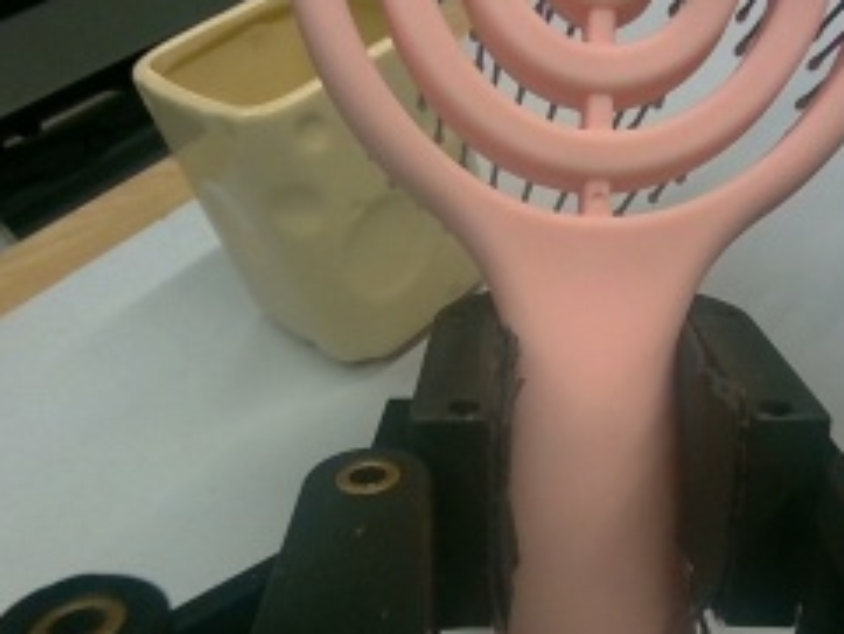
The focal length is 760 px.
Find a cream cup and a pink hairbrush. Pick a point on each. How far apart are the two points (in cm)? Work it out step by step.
Cream cup: pixel (299, 211), depth ~ 23.3 cm
Pink hairbrush: pixel (597, 439), depth ~ 8.0 cm
Gap across the image ~ 8.9 cm
Depth gap = 23.3 - 8.0 = 15.3 cm
Total distance = sqrt(gap across the image**2 + depth gap**2) = sqrt(8.9**2 + 15.3**2) = 17.7 cm
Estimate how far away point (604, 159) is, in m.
0.080
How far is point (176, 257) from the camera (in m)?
0.361
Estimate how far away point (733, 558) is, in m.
0.069
